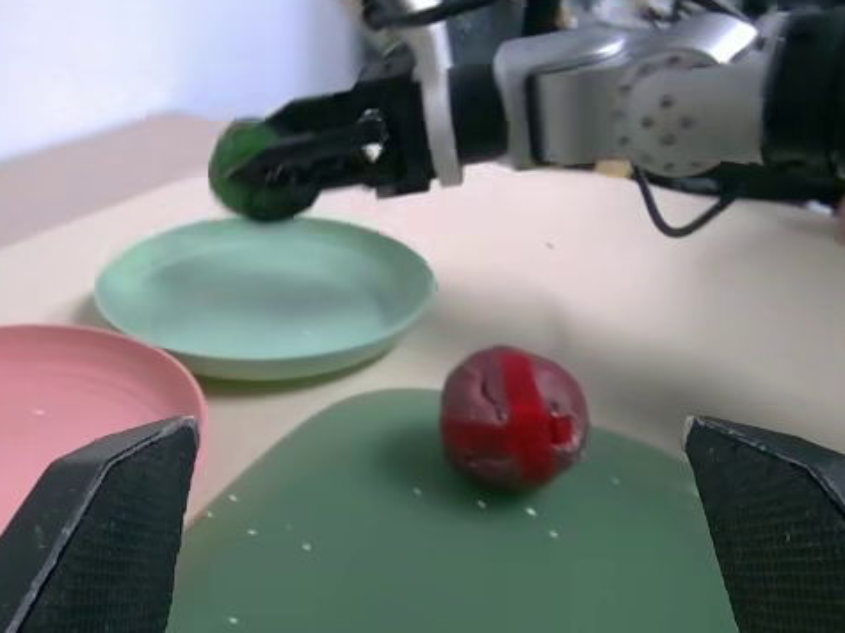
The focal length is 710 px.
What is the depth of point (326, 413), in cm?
33.3
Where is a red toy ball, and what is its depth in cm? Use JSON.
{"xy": [515, 411], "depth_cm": 25.7}
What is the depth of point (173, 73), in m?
0.837
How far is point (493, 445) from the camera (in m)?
0.258
